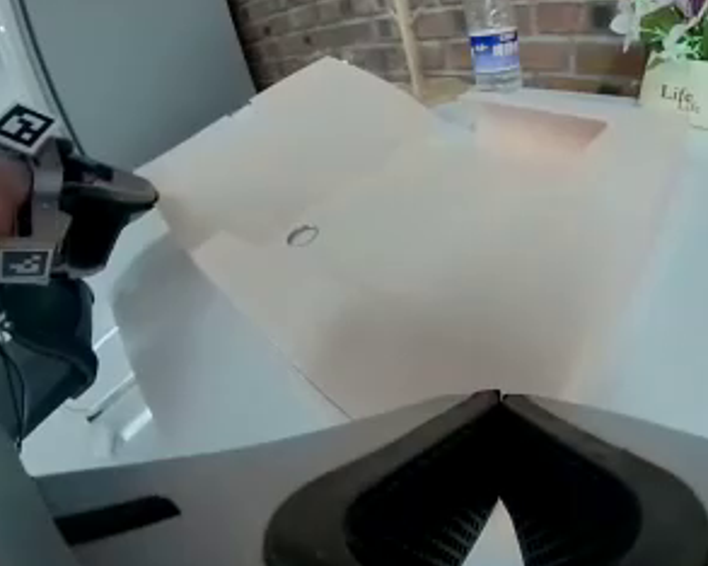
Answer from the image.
The point at (337, 49) has a depth from the camera of 30.6 inches.
The point at (240, 400) has a depth from the camera of 9.8 inches.
The point at (312, 52) has a depth from the camera of 33.3 inches.
The point at (192, 419) has a depth from the camera of 9.9 inches.
